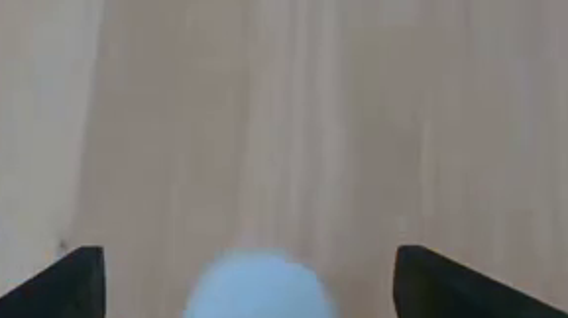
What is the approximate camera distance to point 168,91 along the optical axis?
0.598 ft

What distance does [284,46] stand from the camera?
183mm

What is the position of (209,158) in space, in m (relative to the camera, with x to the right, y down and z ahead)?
(-0.021, 0.000, 0.178)

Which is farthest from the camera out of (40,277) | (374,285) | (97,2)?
(97,2)

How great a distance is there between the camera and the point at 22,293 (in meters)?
0.082

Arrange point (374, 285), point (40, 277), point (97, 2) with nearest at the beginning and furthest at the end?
point (40, 277), point (374, 285), point (97, 2)

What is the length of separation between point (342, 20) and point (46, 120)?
0.299 ft

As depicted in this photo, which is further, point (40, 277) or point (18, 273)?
point (18, 273)

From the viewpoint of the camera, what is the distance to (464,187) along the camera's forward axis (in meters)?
0.173

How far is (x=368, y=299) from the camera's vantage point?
0.168 m

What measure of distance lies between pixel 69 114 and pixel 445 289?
0.421 feet

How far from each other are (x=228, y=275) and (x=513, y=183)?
93mm

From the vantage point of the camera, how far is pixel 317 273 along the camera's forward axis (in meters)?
0.170

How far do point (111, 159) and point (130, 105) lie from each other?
1.7cm

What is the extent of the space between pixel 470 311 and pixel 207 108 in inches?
4.35

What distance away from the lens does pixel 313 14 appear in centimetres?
18.5

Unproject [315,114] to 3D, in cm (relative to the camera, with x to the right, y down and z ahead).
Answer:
(0.8, -1.2, 17.9)

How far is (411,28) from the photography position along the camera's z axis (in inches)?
7.19

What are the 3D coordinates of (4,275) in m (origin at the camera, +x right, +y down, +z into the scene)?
(-0.080, 0.034, 0.173)

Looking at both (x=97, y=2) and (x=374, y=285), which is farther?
(x=97, y=2)

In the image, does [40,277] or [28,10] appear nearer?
[40,277]

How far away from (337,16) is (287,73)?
0.071ft

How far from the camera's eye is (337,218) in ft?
0.565
